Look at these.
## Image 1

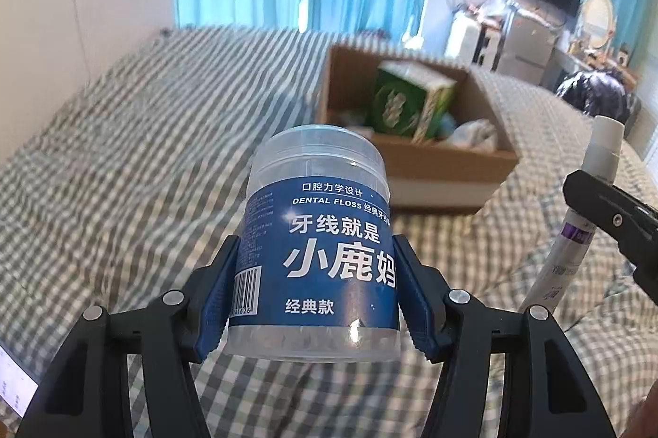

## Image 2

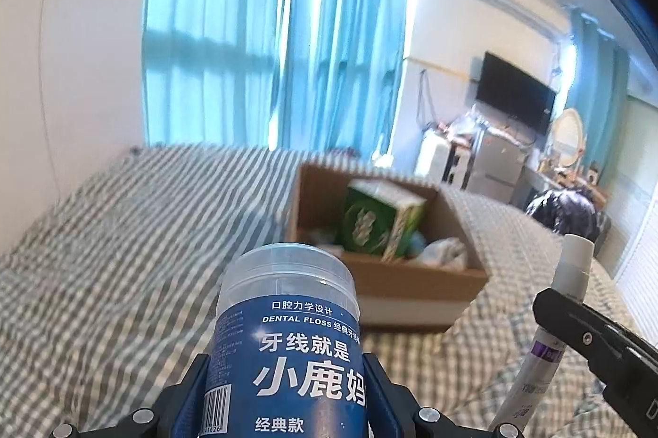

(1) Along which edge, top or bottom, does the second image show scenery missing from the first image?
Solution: Top.
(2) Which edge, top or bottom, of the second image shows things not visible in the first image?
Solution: Top.
